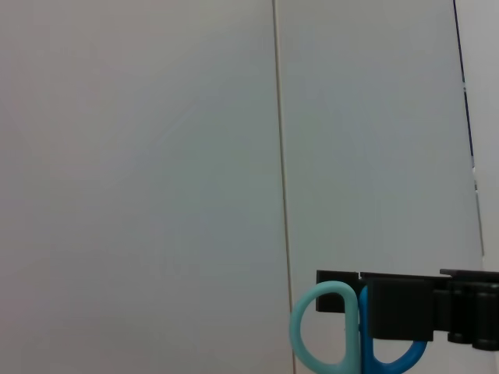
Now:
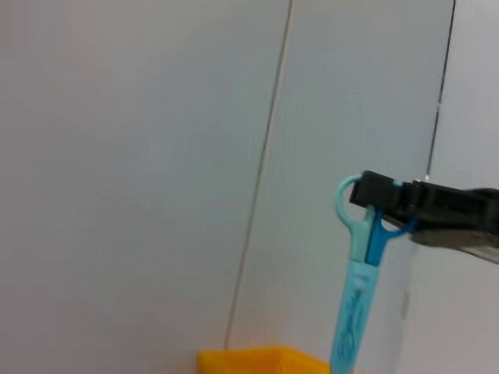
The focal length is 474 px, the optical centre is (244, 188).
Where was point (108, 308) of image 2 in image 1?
out of view
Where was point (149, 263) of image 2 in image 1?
[185, 360]
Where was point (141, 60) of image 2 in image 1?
[128, 148]
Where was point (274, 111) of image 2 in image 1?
[285, 158]
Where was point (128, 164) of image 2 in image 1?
[138, 260]
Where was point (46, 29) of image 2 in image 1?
[20, 147]
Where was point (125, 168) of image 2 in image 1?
[136, 265]
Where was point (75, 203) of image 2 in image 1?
[89, 318]
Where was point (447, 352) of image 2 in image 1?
out of view
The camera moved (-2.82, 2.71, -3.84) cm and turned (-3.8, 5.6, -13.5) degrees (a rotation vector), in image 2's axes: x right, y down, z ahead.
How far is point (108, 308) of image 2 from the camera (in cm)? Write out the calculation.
Match in image 1: out of view, so can't triangulate
Depth by eye ≈ 40.2 cm
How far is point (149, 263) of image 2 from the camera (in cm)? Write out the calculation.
Match in image 1: (185, 360)
Lens distortion: small
With the camera's turn undone = (185, 360) rotated by (3.8, -5.6, 13.5) degrees = (104, 305)
Parallax in x = 104 − 149 = -45 px
Pixels from centre = 104 − 244 = -140 px
Depth = (focal length × move right − pixels from centre × move ahead) / parallax = (474 × (-2.82) − (-140) × (-3.84)) / (-45) = (-1336.68 − 537.6) / (-45) = -1874.28 / (-45) = 41.7 cm
